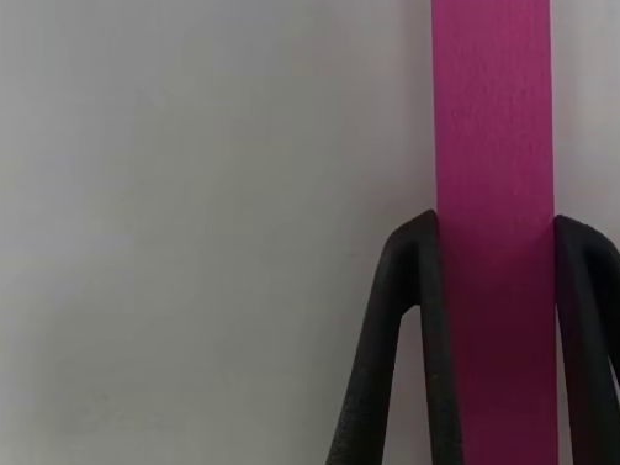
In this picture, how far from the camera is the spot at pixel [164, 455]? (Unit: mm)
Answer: 129 millimeters or so.
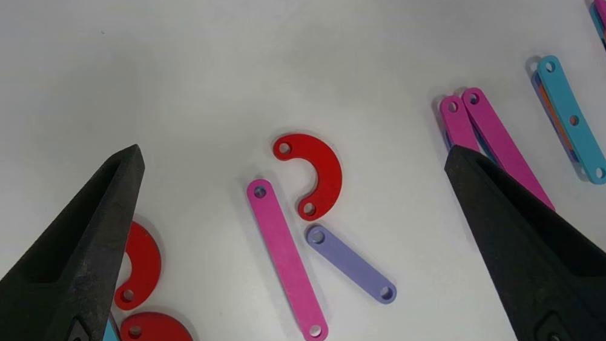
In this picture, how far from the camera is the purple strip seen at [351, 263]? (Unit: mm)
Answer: 309 millimeters or so.
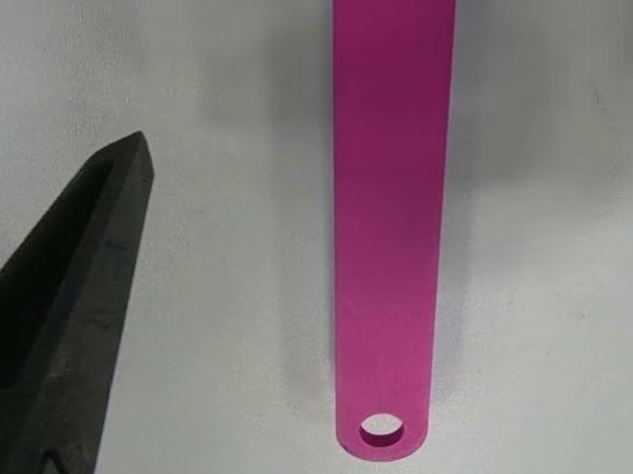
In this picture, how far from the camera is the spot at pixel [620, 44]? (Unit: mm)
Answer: 128 millimeters or so.
